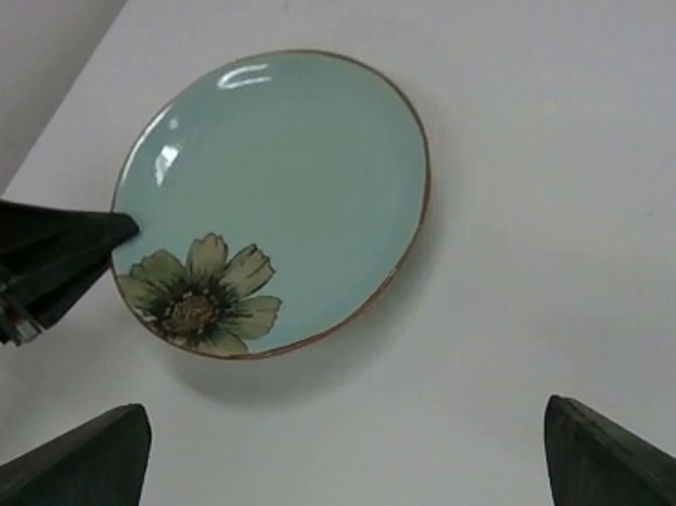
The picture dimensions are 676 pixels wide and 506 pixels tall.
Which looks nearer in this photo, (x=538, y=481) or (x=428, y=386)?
(x=538, y=481)

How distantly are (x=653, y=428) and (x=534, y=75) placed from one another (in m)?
0.224

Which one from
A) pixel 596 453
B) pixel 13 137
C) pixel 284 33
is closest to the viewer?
pixel 596 453

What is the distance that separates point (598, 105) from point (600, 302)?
120mm

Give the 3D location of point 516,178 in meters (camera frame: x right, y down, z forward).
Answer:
(0.100, -0.041, 0.407)

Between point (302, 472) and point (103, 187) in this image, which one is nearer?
point (302, 472)

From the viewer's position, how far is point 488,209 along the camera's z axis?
1.333 ft

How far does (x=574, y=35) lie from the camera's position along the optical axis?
0.433m

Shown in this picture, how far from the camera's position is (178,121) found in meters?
0.526

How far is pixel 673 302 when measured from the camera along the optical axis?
0.327m

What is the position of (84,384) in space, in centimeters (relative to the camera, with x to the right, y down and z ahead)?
(-18.0, 9.4, 51.4)

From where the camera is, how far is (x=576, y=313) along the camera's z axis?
34.9cm

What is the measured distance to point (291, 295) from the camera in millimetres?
436

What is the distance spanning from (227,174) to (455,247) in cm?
18.0

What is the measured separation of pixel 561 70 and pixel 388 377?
205 millimetres

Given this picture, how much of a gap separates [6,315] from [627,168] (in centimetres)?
35.1

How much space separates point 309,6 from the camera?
582 millimetres

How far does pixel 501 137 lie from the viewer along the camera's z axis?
42.6 centimetres

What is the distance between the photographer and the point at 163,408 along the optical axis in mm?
462

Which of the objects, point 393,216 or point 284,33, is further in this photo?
point 284,33

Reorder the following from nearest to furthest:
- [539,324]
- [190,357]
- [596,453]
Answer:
[596,453] < [539,324] < [190,357]

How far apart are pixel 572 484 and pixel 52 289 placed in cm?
37.9

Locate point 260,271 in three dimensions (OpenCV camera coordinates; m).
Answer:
(-0.048, 0.012, 0.456)
